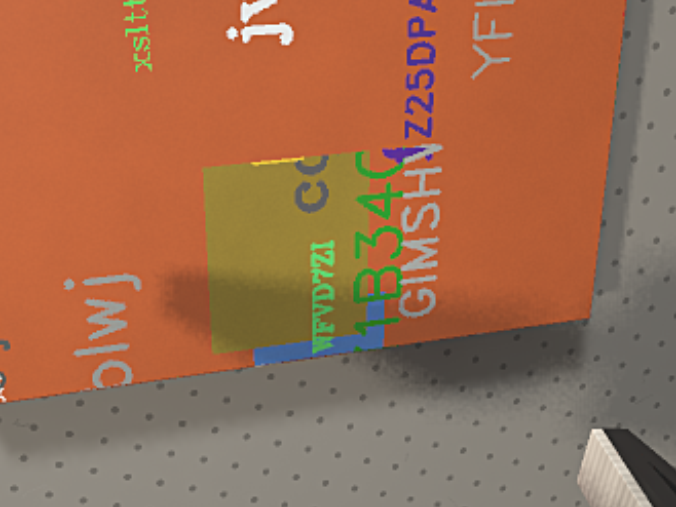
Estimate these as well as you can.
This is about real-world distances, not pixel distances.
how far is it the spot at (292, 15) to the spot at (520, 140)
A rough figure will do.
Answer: The distance of the spot at (292, 15) from the spot at (520, 140) is about 6cm.
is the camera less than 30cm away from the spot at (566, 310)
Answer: Yes
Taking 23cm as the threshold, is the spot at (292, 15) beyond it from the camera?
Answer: No
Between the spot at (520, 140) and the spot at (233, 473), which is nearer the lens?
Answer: Between the spot at (233, 473) and the spot at (520, 140), the one that comes first in depth is the spot at (520, 140).
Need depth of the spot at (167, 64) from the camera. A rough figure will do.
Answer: From the viewpoint of this photo, the spot at (167, 64) is 16cm away.
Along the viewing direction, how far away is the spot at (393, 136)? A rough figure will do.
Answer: In this image, the depth of the spot at (393, 136) is roughly 18cm.
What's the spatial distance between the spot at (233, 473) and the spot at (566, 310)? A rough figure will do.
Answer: The vector from the spot at (233, 473) to the spot at (566, 310) has a length of 10cm.
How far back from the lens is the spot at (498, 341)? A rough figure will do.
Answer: From the viewpoint of this photo, the spot at (498, 341) is 24cm away.
